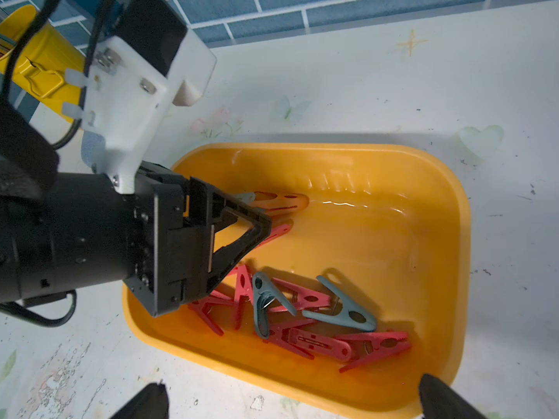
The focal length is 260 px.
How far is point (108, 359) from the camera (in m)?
0.28
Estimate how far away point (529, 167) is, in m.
0.22
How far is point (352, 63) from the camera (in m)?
0.31
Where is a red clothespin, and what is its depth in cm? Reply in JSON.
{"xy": [325, 345], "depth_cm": 20.7}
